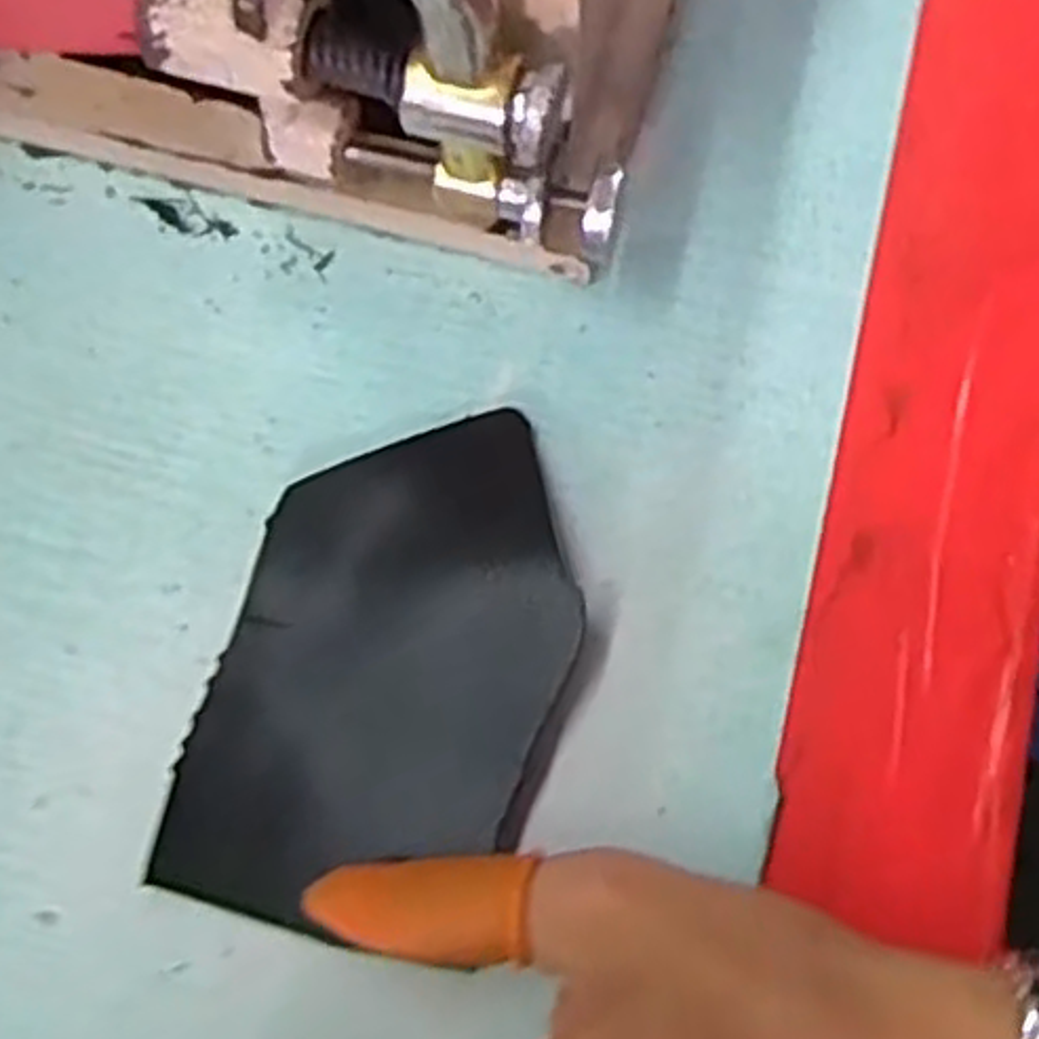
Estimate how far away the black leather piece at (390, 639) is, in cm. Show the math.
Endpoints: (507, 407), (306, 935)
Physical size: about 13.0 cm
Apparent size = sqrt((507 - 306)^2 + (935 - 407)^2) = 565 px
Focal length: about 1250 px
Depth = focal length * physical size / apparent size = 1250 * 13.0 / 565 = 28.8 cm
